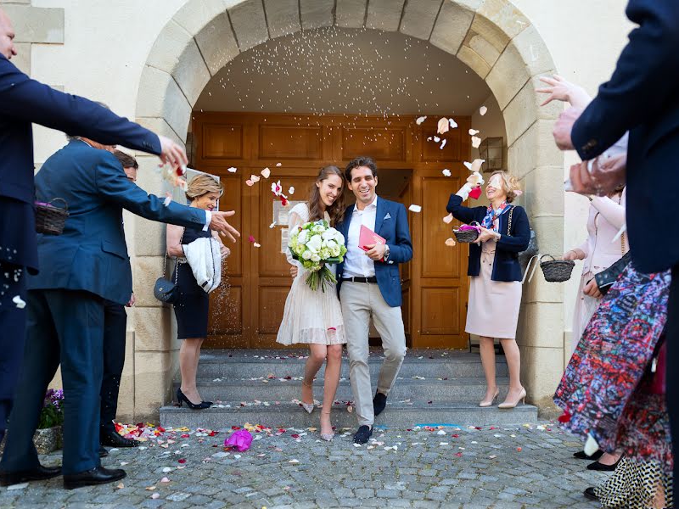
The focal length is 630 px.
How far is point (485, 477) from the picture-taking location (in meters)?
3.75

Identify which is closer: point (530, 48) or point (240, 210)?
point (530, 48)

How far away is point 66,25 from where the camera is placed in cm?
543

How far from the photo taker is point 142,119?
5399 millimetres

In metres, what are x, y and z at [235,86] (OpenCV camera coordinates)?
(-1.33, -2.16, 8.13)

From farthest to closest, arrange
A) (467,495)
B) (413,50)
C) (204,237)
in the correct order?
1. (413,50)
2. (204,237)
3. (467,495)

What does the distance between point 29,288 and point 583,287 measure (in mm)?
3403

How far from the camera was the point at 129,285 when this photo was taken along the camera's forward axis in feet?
12.3

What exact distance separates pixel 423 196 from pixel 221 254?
4.58 m

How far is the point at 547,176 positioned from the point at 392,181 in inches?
204

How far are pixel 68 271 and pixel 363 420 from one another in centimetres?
237

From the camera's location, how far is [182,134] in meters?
5.86

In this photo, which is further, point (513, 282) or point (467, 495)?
point (513, 282)

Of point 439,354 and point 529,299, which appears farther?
point 439,354

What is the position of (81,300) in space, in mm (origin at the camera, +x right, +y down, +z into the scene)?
(-1421, 254, 3493)

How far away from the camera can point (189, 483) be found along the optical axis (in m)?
3.63

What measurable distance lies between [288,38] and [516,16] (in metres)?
2.53

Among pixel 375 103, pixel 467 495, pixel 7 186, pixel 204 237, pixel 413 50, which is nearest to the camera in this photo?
pixel 7 186

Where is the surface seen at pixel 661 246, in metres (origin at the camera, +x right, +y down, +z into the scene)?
(0.77, -0.02, 1.51)

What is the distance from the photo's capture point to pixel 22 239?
7.81 ft

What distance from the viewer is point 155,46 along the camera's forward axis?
543 cm

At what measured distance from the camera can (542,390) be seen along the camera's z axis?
216 inches

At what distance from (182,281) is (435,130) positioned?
17.6 feet
